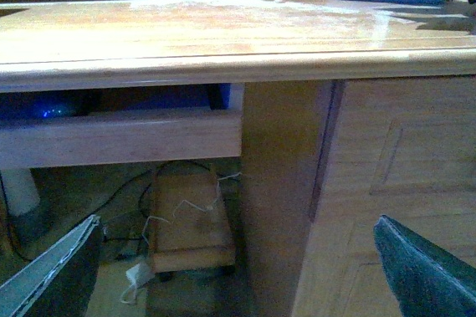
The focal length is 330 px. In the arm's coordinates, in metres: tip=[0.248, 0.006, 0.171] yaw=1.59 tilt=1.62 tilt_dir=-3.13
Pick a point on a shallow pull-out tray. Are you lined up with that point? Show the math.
Shallow pull-out tray: pixel (92, 140)
Where the gripper would land if it went straight down: (234, 260)
Offset right in the image ~ -0.124 m
Offset up in the image ~ 0.215 m
Image right, in the arm's axes = (cos(yaw), sin(yaw)) = (cos(1.59), sin(1.59)) = (-0.019, 1.000)
Image up, in the arm's axes = (-sin(yaw), cos(yaw)) = (-1.000, -0.019)
Move = offset right * image right + offset up * image up = -0.124 * (-0.019, 1.000) + 0.215 * (-1.000, -0.019) = (-0.213, -0.128) m
Goal = tip + move = (0.248, 0.006) + (-0.213, -0.128) = (0.035, -0.122) m
Length of the move = sqrt((-0.213)**2 + (-0.128)**2) = 0.249 m
Lined up (within 0.02 m)? 0.249 >= 0.02, so no
